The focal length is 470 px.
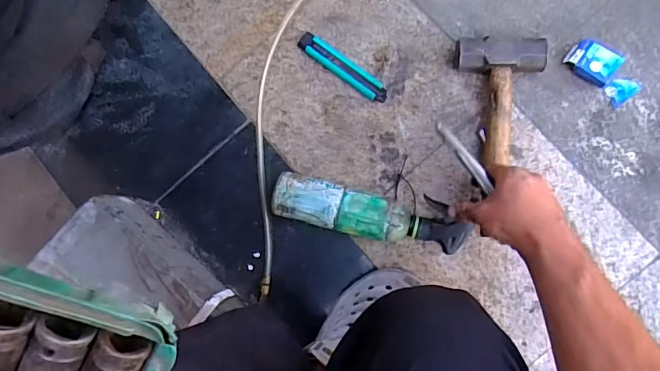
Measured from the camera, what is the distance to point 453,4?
0.685 m

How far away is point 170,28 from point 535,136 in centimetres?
57.2

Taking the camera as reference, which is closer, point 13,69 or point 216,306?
point 216,306

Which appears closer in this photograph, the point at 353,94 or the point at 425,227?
the point at 425,227

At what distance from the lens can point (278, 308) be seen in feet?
2.201

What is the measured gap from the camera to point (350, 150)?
68.2 centimetres

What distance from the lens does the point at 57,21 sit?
714 mm

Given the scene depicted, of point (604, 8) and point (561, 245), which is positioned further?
point (604, 8)

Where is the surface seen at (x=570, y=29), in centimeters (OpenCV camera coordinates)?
(33.7, -21.9, 65.5)

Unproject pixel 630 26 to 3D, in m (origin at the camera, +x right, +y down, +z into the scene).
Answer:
(0.412, -0.219, 0.641)

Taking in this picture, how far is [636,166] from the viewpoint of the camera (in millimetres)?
626

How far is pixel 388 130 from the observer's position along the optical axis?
67.8cm

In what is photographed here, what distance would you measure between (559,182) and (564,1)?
258mm

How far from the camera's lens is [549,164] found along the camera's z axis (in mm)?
642

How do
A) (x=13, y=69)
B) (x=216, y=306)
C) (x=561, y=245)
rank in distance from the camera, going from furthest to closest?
(x=13, y=69), (x=216, y=306), (x=561, y=245)

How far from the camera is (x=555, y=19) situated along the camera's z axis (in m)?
0.659

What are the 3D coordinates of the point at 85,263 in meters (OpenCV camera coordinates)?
(-0.323, 0.103, 0.616)

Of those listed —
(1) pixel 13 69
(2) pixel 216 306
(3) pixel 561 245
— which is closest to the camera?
(3) pixel 561 245

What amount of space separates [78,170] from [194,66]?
251mm

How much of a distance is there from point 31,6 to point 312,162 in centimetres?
48.0

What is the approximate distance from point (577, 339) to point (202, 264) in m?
0.493

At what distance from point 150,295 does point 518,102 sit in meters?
0.557

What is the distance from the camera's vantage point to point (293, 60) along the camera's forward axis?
706mm
